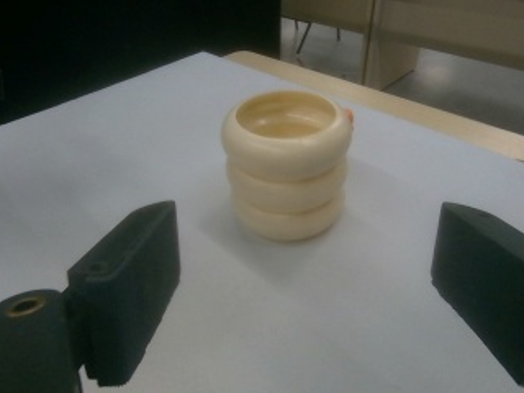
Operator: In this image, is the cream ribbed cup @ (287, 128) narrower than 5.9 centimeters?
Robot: no
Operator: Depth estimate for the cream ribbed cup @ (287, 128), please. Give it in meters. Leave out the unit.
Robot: 0.318
